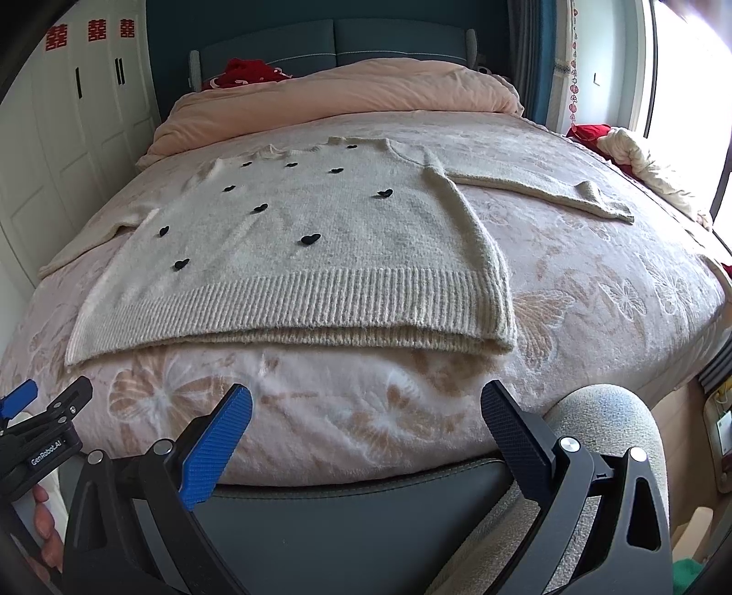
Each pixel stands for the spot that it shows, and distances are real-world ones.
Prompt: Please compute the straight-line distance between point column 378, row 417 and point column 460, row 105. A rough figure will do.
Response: roughly 141 cm

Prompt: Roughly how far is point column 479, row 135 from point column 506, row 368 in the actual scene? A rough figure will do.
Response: roughly 78 cm

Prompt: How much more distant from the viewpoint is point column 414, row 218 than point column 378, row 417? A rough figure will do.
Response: roughly 12 cm

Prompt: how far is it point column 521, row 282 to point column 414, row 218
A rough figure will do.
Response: roughly 13 cm

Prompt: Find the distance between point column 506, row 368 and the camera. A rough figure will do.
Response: roughly 18 cm

